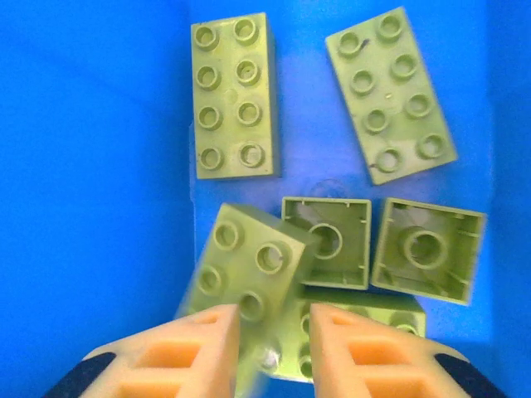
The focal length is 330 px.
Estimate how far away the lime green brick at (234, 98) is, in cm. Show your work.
Real size ≈ 6.1 cm
Endpoints: (231, 18), (238, 177)
Size in pixels = √((238 - 231)² + (177 - 18)²) = 159 px
Depth = focal length · real size / size in pixels = 330 · 6.1 / 159 = 12.7 cm
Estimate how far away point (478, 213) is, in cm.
10.5
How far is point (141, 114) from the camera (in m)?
0.113
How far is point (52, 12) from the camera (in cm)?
7.9
